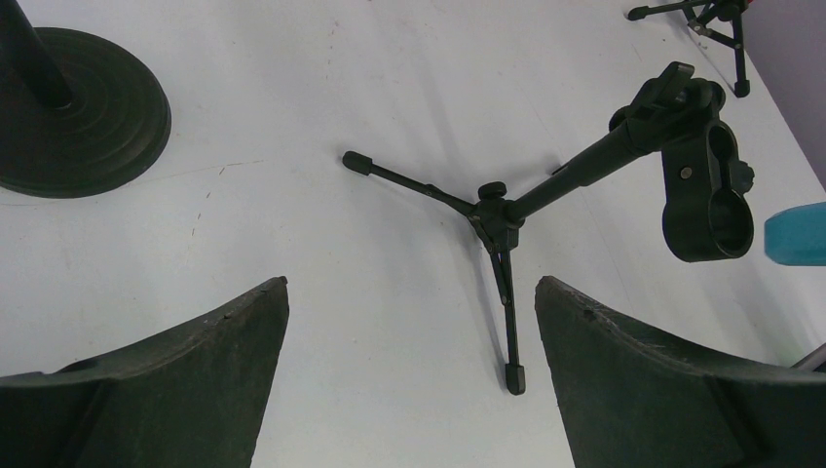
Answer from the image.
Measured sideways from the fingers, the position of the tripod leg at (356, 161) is 4 cm left.
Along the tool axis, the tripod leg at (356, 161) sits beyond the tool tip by 16 cm.
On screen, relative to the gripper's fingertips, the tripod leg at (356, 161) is higher.
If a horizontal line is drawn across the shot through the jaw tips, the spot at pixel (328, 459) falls below it.
